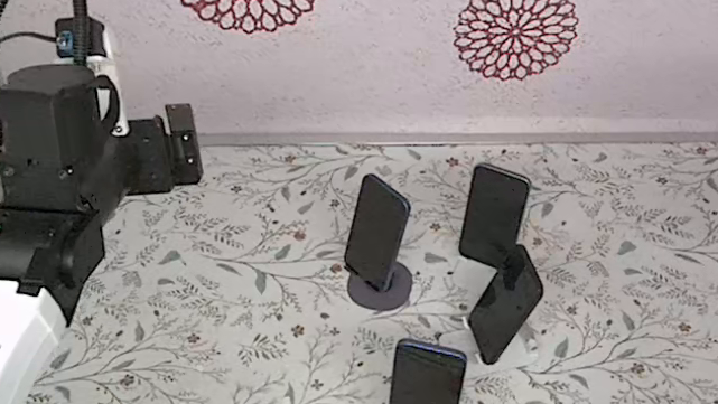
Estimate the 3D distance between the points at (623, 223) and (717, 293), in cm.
15.4
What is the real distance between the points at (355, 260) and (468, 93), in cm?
36.1
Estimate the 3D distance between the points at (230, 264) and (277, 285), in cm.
7.1
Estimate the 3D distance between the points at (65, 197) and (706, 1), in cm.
90.0
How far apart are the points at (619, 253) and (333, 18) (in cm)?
49.8
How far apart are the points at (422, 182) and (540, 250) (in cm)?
19.4
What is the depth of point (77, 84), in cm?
55.1
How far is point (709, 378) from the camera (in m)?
0.994
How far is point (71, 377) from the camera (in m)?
0.993
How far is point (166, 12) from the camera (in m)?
1.114
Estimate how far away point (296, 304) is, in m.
1.059
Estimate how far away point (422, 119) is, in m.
1.269
